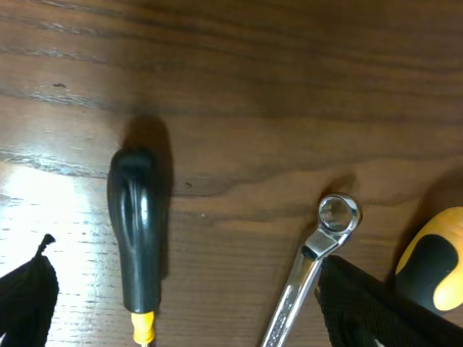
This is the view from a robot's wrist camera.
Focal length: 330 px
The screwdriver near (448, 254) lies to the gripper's right.
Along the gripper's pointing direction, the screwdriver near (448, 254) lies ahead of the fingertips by 1.9 in.
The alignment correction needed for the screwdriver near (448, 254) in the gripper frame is 4.7 in right and 1.2 in down.
